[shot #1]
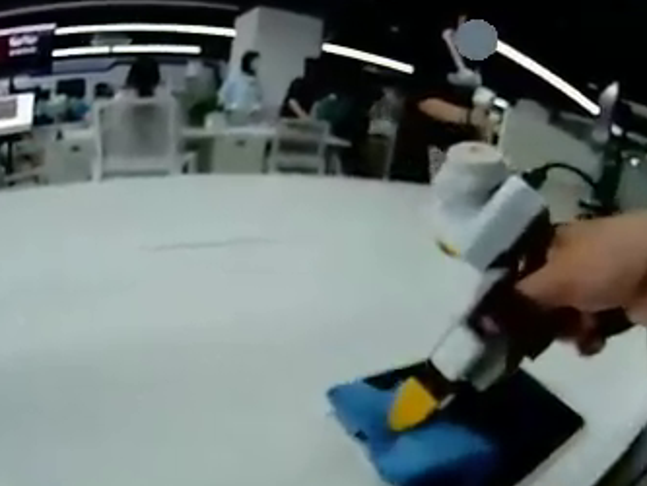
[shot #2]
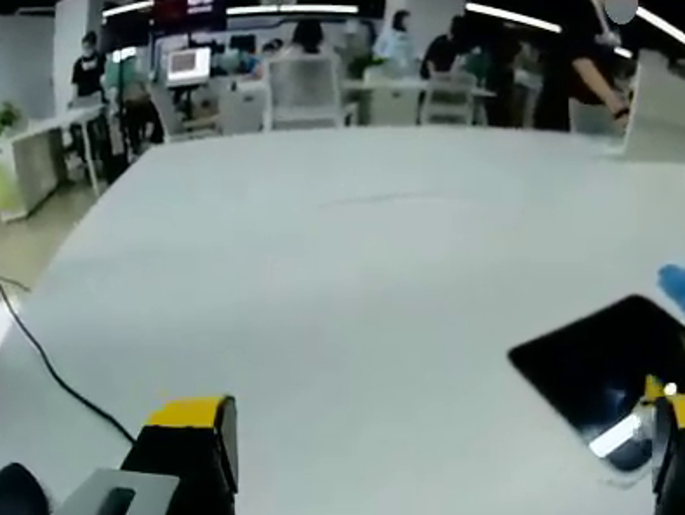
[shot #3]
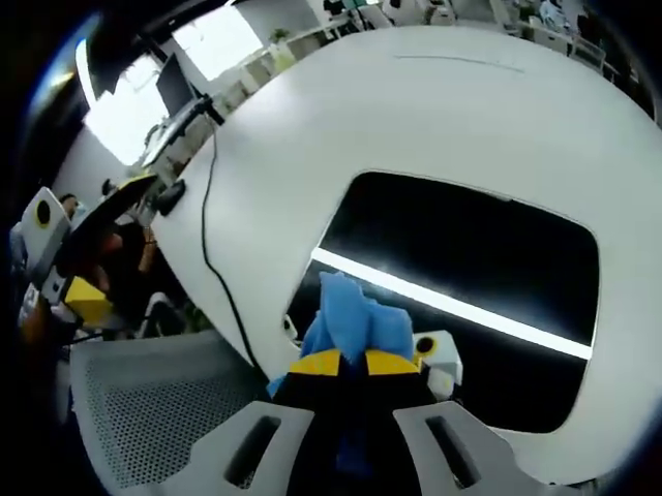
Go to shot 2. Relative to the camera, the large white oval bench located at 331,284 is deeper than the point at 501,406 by 0.155 m.
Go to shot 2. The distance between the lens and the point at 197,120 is 2.739 m.
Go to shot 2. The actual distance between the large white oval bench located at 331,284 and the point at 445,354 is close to 0.151 m.
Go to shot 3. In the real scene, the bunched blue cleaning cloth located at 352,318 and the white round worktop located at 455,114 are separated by 0.248 m, point to point.
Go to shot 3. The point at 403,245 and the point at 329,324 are 0.077 m apart.
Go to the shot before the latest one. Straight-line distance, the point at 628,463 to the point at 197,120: 3.186 m.
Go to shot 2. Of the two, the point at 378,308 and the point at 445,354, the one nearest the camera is the point at 445,354.
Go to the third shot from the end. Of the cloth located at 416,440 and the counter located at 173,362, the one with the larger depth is the counter.
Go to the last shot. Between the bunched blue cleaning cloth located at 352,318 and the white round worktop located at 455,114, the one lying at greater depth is the white round worktop.
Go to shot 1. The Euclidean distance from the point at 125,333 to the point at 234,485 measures 0.213 m.
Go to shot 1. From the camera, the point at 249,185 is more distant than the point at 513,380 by 0.748 m.
